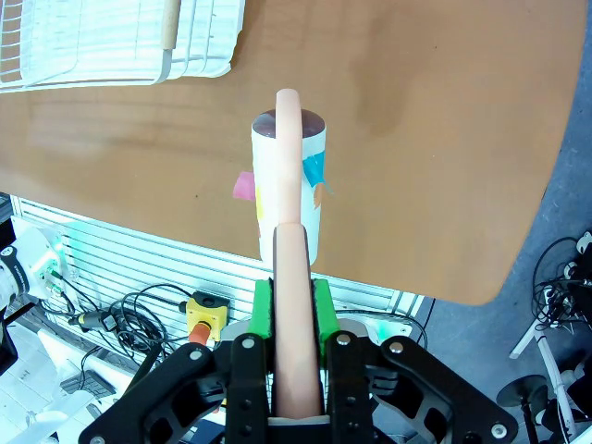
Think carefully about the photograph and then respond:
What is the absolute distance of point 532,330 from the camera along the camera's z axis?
1.22m

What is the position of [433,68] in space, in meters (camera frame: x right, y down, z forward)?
(0.152, -0.178, 0.323)

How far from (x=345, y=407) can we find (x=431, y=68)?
1.177ft

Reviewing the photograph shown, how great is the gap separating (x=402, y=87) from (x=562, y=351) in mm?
1704

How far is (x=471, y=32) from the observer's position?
29.4cm

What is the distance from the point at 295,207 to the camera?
16.4cm

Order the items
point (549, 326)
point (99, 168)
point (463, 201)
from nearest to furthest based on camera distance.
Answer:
point (463, 201)
point (99, 168)
point (549, 326)

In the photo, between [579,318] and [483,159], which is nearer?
[483,159]

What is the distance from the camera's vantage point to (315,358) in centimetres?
11.4

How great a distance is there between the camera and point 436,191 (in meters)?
0.39

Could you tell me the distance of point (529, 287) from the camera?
115.2 centimetres

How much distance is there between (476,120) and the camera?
13.31 inches

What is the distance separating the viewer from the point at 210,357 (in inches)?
4.06

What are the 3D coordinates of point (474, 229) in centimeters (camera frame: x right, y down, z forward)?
(23.5, 0.2, 39.9)

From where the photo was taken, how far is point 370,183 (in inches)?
15.70

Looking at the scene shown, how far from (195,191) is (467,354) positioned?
1466 millimetres

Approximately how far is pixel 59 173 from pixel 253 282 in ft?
1.32

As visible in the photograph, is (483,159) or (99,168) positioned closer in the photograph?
(483,159)

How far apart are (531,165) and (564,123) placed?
75mm

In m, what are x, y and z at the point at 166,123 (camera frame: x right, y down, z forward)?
(-0.173, -0.140, 0.411)

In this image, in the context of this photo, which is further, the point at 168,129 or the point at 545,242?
the point at 545,242

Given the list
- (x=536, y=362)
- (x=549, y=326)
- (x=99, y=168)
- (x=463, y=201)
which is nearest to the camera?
(x=463, y=201)

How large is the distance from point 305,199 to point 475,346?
1525mm
